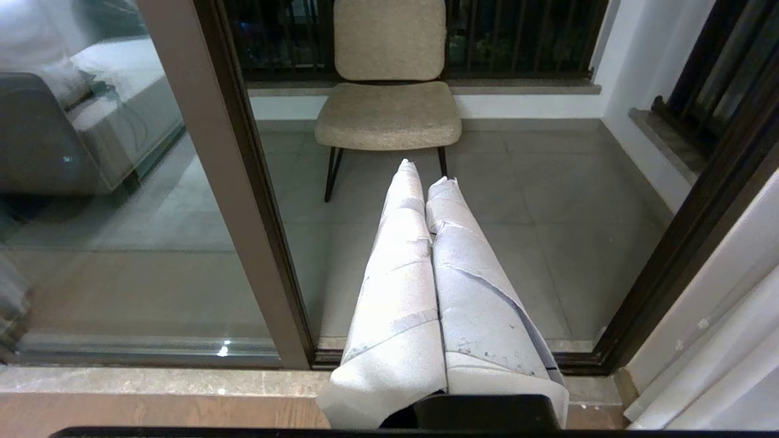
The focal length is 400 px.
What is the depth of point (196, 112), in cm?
60.3
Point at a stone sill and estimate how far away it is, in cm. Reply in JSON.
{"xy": [520, 87], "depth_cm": 207.8}
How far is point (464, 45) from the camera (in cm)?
205.4
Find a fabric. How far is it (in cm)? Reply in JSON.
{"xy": [387, 32], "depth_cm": 180.3}
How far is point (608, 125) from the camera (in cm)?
209.1
